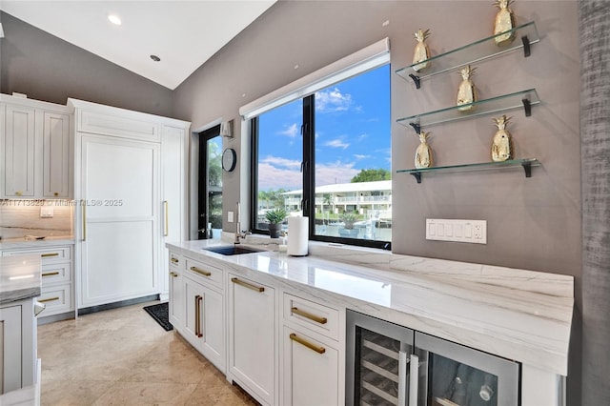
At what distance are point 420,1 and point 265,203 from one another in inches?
79.7

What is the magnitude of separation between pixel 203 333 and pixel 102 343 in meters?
1.11

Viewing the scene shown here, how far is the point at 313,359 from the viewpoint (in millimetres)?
1339

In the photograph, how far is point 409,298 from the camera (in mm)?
1141

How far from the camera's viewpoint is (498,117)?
132 cm

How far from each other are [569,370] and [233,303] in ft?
5.33

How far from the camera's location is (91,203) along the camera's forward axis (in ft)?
10.6

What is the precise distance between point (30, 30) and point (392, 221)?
4.61m

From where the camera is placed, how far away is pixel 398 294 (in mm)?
1188

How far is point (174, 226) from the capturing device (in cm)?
385

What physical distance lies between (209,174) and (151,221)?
0.92 m

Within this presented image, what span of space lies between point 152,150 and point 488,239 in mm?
3650

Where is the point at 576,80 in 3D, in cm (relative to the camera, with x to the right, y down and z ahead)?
(104, -47, 113)

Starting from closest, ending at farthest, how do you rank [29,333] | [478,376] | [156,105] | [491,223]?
[478,376], [29,333], [491,223], [156,105]

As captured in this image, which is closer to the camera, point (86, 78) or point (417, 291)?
point (417, 291)

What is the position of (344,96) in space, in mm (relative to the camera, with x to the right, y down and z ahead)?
(299, -803, 2244)

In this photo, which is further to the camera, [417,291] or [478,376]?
[417,291]

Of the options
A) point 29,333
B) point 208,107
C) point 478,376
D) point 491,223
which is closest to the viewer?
point 478,376

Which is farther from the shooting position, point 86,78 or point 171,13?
point 86,78

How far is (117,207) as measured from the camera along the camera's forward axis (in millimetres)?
3393

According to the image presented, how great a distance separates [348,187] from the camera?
2.19 m

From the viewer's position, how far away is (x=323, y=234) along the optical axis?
2336 mm

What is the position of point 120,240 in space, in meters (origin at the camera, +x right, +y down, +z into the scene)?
(-2.13, 0.43, 3.42)
